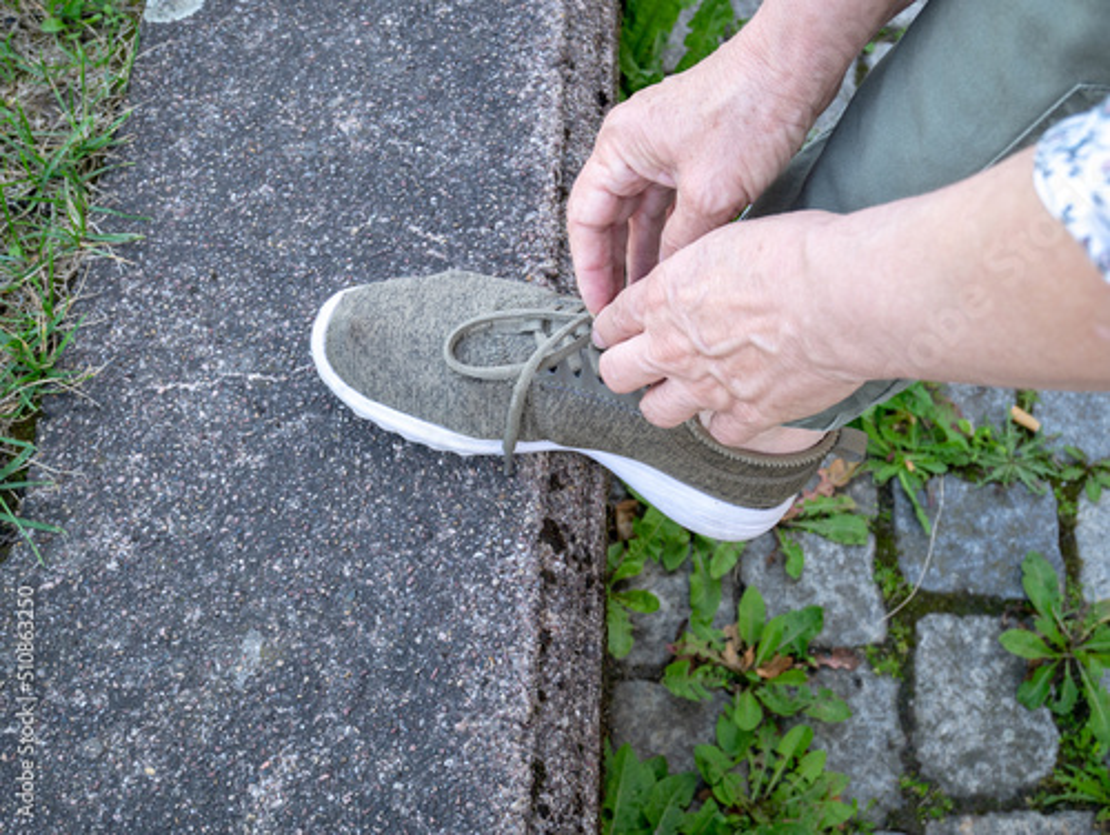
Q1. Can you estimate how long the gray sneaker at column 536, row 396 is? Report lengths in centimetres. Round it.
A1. 25 cm

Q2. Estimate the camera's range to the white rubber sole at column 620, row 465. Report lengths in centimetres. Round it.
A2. 58 cm

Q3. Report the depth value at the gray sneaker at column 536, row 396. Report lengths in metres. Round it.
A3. 0.55 m

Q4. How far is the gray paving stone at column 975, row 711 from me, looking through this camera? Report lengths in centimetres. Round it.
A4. 64 cm

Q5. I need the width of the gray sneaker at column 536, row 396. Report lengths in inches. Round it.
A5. 3 in

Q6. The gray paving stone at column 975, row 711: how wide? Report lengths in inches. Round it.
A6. 3 in

